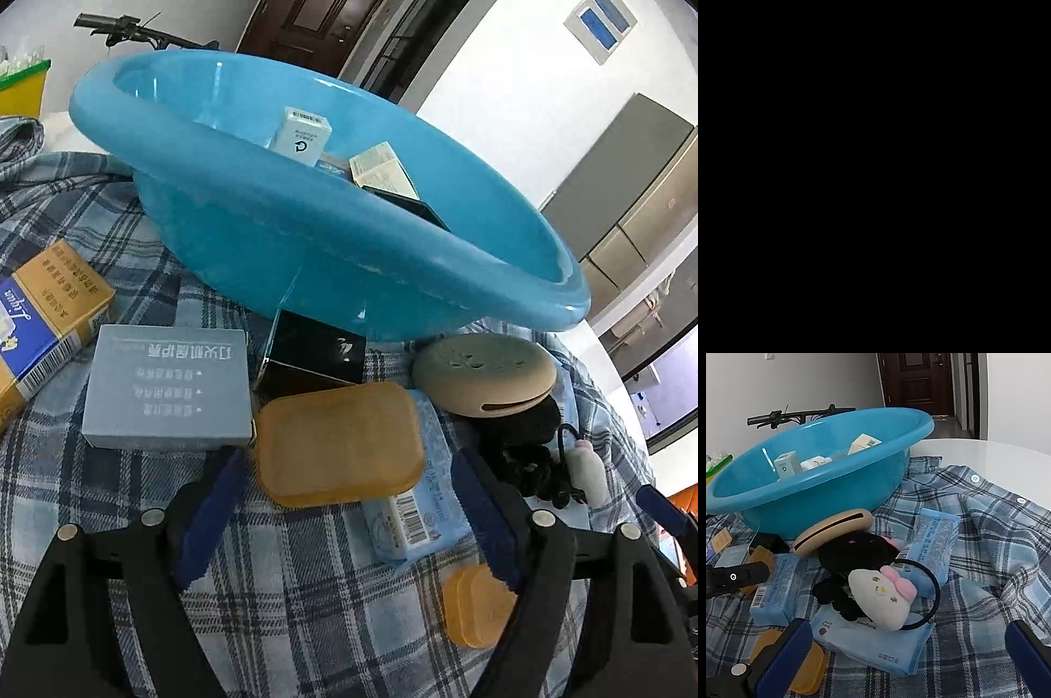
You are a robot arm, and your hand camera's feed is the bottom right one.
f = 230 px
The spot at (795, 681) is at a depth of 0.13 metres.
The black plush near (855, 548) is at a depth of 0.18 metres.
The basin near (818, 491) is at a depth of 0.21 metres.
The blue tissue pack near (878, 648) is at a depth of 0.13 metres.
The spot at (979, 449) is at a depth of 0.42 metres.
